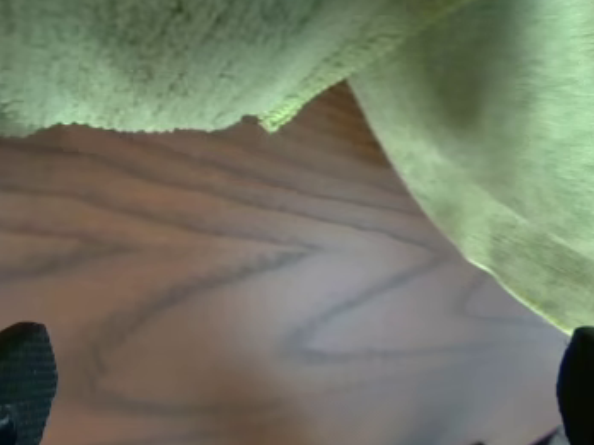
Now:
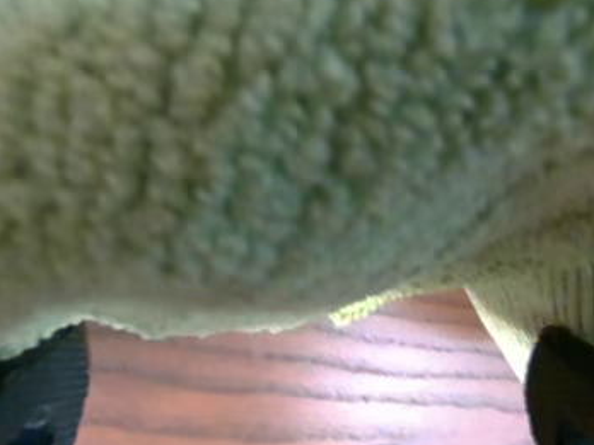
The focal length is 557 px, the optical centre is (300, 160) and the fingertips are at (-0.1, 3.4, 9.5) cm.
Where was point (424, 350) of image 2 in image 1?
[329, 175]
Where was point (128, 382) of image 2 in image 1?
[99, 166]
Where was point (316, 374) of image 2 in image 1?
[245, 182]
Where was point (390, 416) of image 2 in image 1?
[301, 227]
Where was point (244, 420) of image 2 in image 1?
[187, 211]
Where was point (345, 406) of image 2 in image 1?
[266, 213]
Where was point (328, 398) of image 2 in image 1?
[252, 204]
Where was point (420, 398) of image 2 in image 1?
[327, 216]
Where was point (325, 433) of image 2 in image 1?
[249, 234]
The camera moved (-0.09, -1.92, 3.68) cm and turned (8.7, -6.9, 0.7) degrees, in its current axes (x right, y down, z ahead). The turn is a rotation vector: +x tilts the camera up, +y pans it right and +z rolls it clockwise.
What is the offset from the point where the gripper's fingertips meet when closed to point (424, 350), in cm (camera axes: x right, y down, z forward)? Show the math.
Match in image 1: (329, 175)
Lens distortion: small
Corrected for the turn = (329, 175) rotated by (-8.7, 6.9, -0.7) degrees = (399, 261)
Shift in y = 261 - 350 = -89 px
Pixels from centre = 261 - 160 = 101 px
Depth = (focal length · move down - pixels from centre · move ahead) / shift = (557 · (-1.92) - 101 · 3.68) / (-89) = (-1069.44 - 371.68) / (-89) = -1441.12 / (-89) = 16.2 cm
Right of the camera = (x - centre x) · depth / focal length = (424 - 300) · 16.2 / 557 = 3.6 cm
Down from the camera = (y - centre y) · depth / focal length = (350 - 160) · 16.2 / 557 = 5.5 cm
From the fingertips = (right, down, depth) - fingertips = (3.6, 5.5, 16.2) - (-0.1, 3.4, 9.5) = (3.7, 2.1, 6.7) cm
Is that point where the fingertips would close? no
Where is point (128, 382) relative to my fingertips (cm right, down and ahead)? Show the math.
Match in image 1: (99, 166)
Lens distortion: small
Corrected for the turn = (99, 166) rotated by (-8.7, 6.9, -0.7) degrees = (171, 252)
Shift in y = 252 - 382 = -130 px
Pixels from centre = 252 - 160 = 92 px
Depth = (focal length · move down - pixels from centre · move ahead) / shift = (557 · (-1.92) - 92 · 3.68) / (-130) = (-1069.44 - 338.56) / (-130) = -1408 / (-130) = 10.8 cm
Right of the camera = (x - centre x) · depth / focal length = (128 - 300) · 10.8 / 557 = -3.3 cm
Down from the camera = (y - centre y) · depth / focal length = (382 - 160) · 10.8 / 557 = 4.3 cm
From the fingertips = (right, down, depth) - fingertips = (-3.3, 4.3, 10.8) - (-0.1, 3.4, 9.5) = (-3.2, 0.9, 1.3) cm
Is that point where the fingertips would close? maybe
